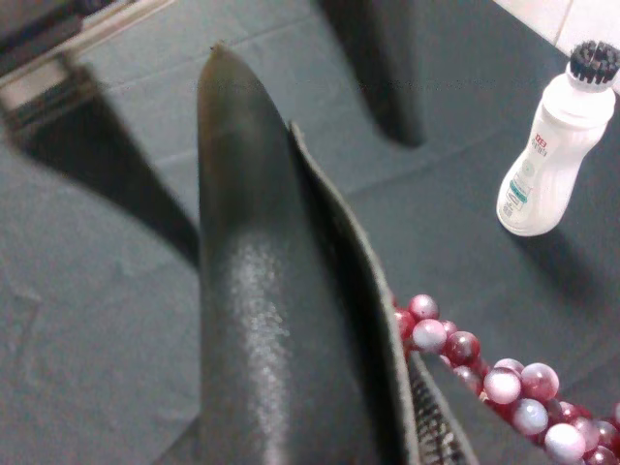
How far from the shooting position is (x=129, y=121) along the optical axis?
49.4 centimetres

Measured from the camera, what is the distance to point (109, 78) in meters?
0.52

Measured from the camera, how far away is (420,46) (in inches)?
22.08

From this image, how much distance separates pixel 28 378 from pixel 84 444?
5.9cm

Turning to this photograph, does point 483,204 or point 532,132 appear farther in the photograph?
point 483,204

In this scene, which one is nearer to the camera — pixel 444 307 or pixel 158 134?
pixel 444 307

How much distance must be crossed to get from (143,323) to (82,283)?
55mm

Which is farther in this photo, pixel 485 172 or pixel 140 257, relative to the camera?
pixel 485 172

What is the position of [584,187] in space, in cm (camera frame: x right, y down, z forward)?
(21.4, -3.7, 46.8)

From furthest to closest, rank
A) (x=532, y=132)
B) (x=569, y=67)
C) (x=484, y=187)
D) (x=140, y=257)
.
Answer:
1. (x=484, y=187)
2. (x=140, y=257)
3. (x=532, y=132)
4. (x=569, y=67)

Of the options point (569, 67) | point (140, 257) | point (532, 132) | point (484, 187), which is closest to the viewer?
point (569, 67)

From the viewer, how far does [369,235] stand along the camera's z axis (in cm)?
43.1

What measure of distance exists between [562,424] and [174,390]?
0.22 meters

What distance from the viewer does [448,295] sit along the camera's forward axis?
405 mm

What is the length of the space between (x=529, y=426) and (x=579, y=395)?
9.0 cm

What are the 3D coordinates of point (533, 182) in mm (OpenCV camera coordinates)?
(148, -34, 397)

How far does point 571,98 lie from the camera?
342 mm

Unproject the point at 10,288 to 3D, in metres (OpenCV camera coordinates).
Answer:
(-0.206, 0.037, 0.407)

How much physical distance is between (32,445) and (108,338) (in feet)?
0.24

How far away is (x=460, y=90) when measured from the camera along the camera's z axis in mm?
527

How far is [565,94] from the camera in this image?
13.52 inches

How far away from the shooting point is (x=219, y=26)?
56.7 cm

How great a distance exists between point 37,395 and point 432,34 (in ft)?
1.50
